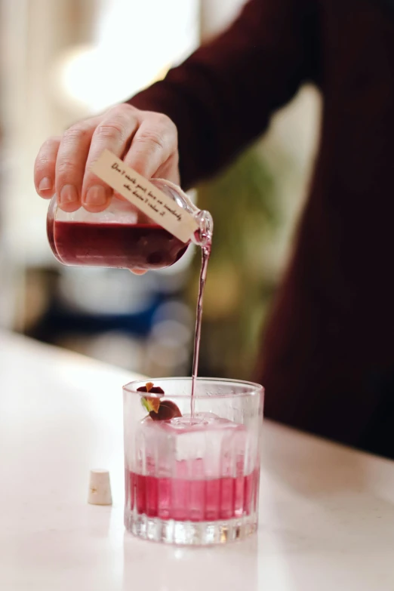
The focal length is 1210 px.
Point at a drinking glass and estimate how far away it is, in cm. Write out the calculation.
Location: (192, 460)
Edge pixels: (188, 543), (197, 379)
Apparent size = sqrt((197 - 188)^2 + (543 - 379)^2) = 164 px
Real size: about 9.4 cm
Distance = focal length * real size / apparent size = 1210 * 9.4 / 164 = 69.4 cm
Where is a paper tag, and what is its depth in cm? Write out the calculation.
Location: (145, 196)
Edge pixels: (98, 159), (192, 233)
Apparent size = sqrt((192 - 98)^2 + (233 - 159)^2) = 120 px
Real size: about 6.7 cm
Distance = focal length * real size / apparent size = 1210 * 6.7 / 120 = 67.6 cm
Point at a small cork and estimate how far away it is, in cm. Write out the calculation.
Location: (100, 488)
Edge pixels: (99, 469), (100, 504)
Apparent size = sqrt((100 - 99)^2 + (504 - 469)^2) = 35 px
Real size: about 2.2 cm
Distance = focal length * real size / apparent size = 1210 * 2.2 / 35 = 76.1 cm
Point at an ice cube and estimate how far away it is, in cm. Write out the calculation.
Location: (191, 447)
Edge pixels: (136, 448), (247, 444)
Apparent size = sqrt((247 - 136)^2 + (448 - 444)^2) = 111 px
Real size: about 6.3 cm
Distance = focal length * real size / apparent size = 1210 * 6.3 / 111 = 68.7 cm
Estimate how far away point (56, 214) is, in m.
0.753
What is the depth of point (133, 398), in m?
0.698
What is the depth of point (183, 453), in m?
0.676
